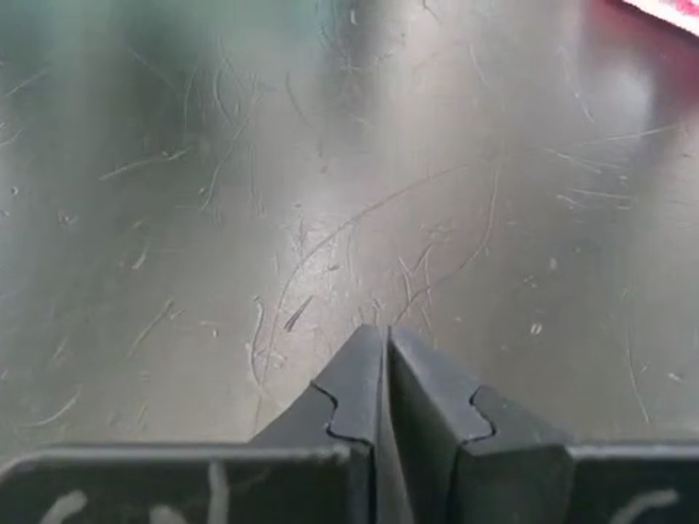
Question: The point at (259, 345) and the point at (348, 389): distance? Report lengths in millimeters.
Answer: 64 millimeters

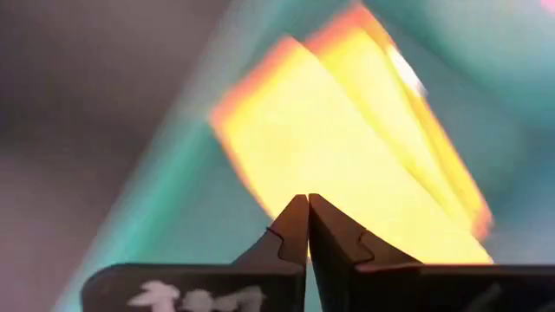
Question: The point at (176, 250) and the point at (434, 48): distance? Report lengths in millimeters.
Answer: 212 millimeters

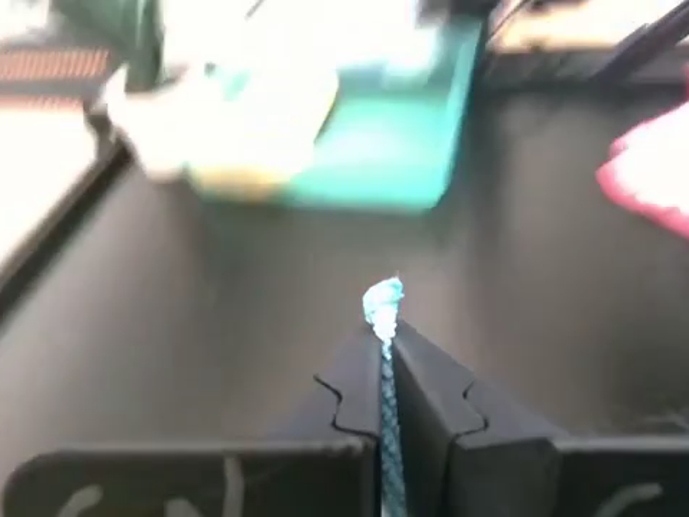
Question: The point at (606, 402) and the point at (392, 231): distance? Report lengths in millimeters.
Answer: 192 millimeters

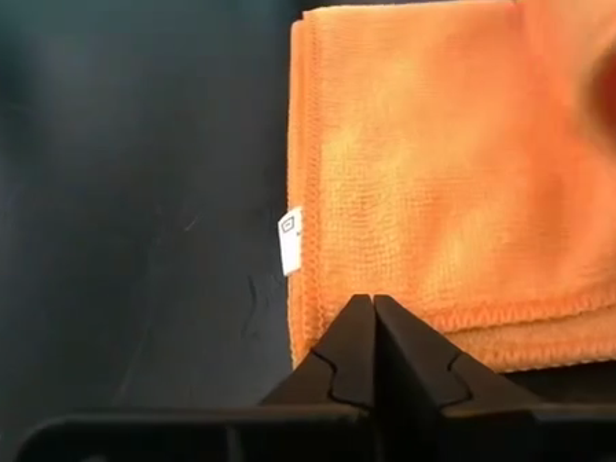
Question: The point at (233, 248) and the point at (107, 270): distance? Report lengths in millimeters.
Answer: 35 millimeters

